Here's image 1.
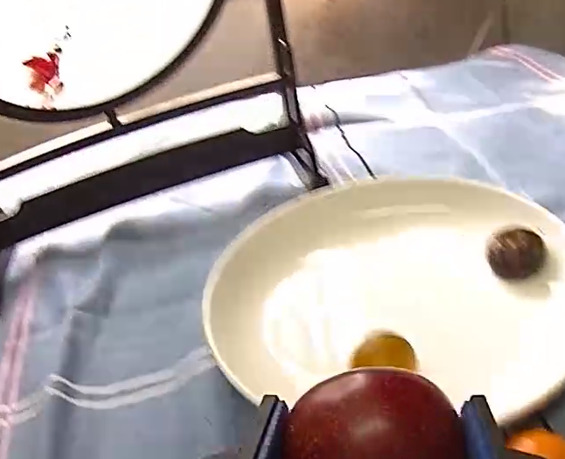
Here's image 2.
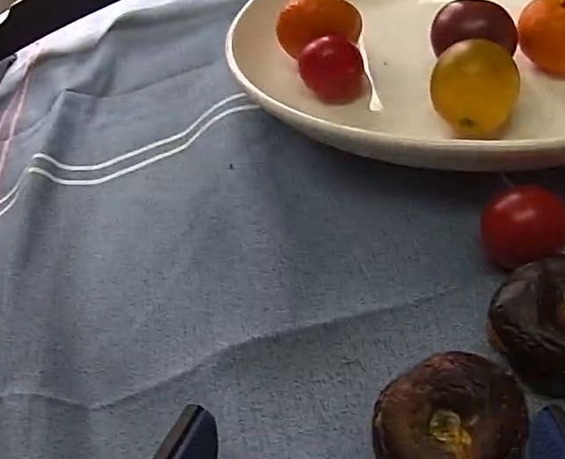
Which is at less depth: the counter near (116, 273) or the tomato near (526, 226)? Pretty sure it's the tomato.
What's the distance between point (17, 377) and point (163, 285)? Roughly 7.0 cm.
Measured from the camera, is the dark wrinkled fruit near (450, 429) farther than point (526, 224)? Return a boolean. false
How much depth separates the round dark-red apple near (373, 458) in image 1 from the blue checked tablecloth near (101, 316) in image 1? 31.7 cm behind.
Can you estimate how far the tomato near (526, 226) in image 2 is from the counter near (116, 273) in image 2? It comes to 15.9 cm.
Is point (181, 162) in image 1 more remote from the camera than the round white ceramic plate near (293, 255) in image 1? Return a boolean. true
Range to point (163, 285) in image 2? That's 20.5 cm.
